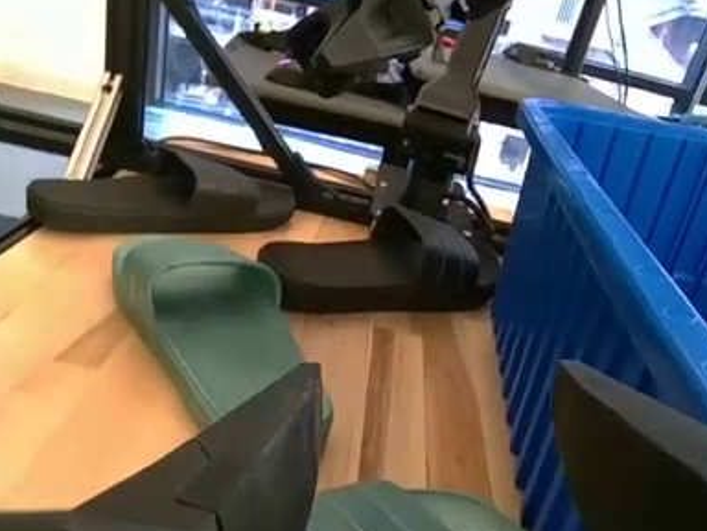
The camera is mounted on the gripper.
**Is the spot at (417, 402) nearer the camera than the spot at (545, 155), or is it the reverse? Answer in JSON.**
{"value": "spot at (545, 155)"}

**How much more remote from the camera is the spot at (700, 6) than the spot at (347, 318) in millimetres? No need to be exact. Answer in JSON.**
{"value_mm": 2584}

